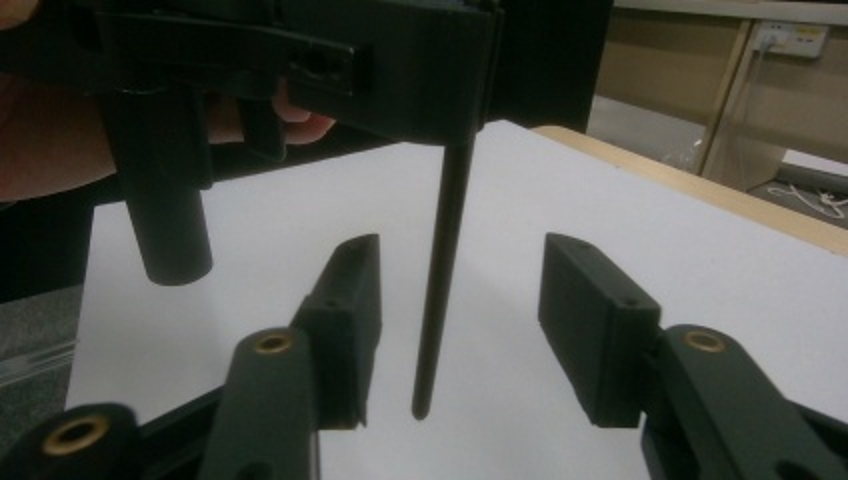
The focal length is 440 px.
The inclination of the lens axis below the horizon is 33°.
